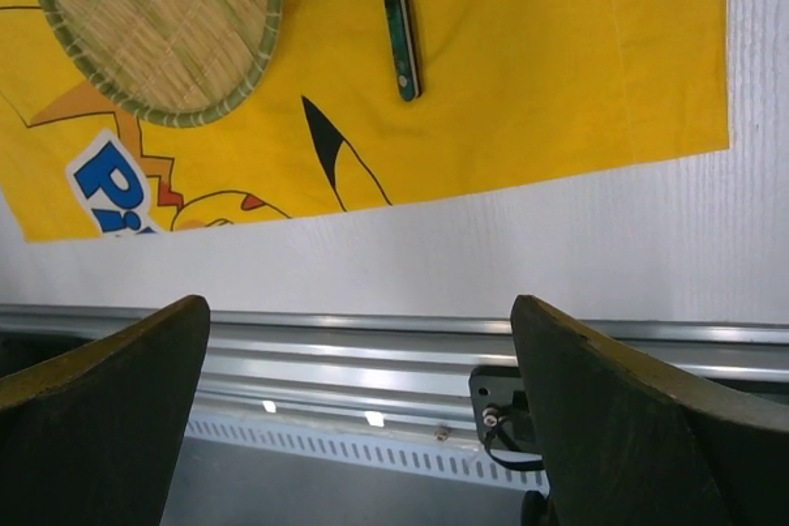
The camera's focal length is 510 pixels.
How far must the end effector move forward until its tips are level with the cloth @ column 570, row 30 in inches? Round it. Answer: 6
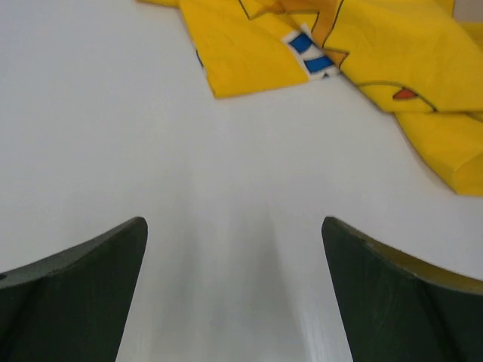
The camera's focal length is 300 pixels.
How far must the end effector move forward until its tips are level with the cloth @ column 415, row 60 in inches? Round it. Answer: 7
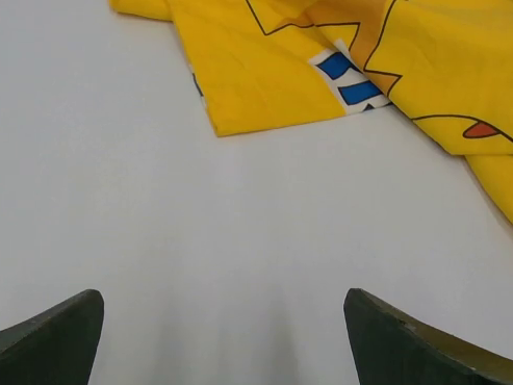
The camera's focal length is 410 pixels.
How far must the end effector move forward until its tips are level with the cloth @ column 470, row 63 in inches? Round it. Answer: 7
